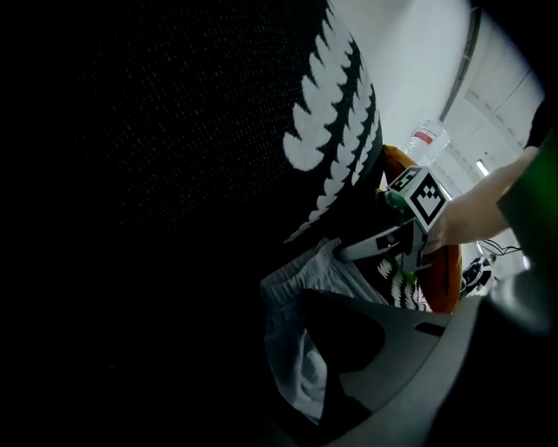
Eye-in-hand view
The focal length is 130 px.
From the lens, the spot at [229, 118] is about 1.9 inches away.
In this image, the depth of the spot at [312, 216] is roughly 6.0 inches.
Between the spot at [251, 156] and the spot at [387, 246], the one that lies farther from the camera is the spot at [387, 246].
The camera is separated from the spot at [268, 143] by 2.7 inches.
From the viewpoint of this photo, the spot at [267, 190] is 3.4 inches away.
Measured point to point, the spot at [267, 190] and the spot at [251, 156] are 1.0 inches apart.
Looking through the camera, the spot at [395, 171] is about 11.7 inches away.
